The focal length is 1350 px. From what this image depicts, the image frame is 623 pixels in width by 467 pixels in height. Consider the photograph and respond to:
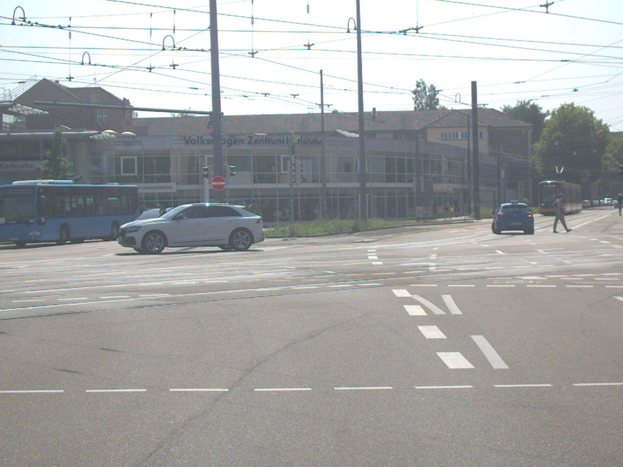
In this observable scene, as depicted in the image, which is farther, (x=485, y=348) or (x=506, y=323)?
(x=506, y=323)

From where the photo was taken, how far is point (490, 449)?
867 centimetres

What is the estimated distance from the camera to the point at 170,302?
20.9m

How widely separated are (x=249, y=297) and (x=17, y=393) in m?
10.5

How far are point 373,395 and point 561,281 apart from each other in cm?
1422

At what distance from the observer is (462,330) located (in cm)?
1684

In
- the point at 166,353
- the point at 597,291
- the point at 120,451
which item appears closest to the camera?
the point at 120,451

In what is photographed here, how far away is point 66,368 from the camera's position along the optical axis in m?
13.0

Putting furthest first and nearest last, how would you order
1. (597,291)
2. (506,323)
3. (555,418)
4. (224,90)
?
(224,90)
(597,291)
(506,323)
(555,418)

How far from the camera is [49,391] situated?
11.4 m

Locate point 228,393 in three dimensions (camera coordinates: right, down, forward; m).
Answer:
(-0.70, 1.34, 11.42)

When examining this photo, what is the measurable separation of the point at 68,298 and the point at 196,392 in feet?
37.2

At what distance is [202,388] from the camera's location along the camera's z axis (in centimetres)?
1163

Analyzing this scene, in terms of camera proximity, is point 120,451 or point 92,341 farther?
point 92,341

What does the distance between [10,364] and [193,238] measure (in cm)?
3187

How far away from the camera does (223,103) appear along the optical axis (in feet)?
183

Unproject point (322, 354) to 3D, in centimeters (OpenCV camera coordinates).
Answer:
(11, 127, 1434)

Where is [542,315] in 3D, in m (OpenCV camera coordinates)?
(3.22, 1.14, 18.86)

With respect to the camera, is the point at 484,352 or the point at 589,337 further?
the point at 589,337

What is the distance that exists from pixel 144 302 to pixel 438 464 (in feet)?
43.1

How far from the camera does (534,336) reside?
16.2 meters

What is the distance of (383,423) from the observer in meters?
9.77

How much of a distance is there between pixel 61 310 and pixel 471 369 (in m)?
8.36
